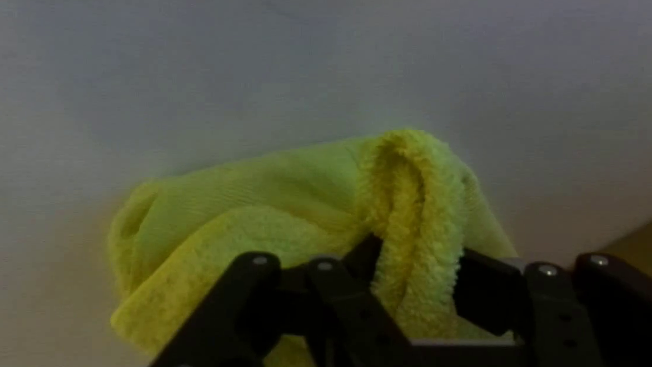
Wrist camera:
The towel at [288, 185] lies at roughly 178 mm from the camera.
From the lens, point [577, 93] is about 186 mm away.
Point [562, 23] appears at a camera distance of 169 mm.
